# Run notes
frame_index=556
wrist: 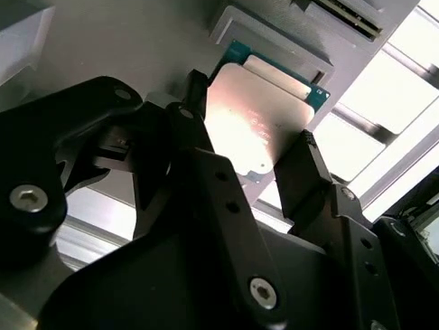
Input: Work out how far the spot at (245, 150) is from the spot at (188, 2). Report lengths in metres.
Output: 0.07
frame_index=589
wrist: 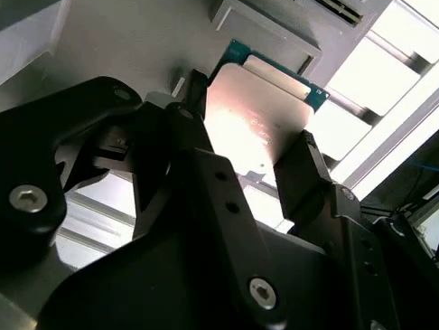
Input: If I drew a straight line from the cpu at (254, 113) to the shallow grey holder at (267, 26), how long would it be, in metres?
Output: 0.06
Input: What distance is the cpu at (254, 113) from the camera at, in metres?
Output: 0.14
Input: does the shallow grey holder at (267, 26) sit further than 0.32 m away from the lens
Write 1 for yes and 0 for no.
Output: 0
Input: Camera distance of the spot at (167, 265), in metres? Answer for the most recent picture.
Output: 0.07
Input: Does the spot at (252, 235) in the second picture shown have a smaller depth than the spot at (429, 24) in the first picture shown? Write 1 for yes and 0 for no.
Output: 1
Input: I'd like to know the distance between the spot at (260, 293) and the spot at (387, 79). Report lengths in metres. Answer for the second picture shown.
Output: 0.18
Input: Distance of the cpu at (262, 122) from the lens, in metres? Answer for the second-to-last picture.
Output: 0.15
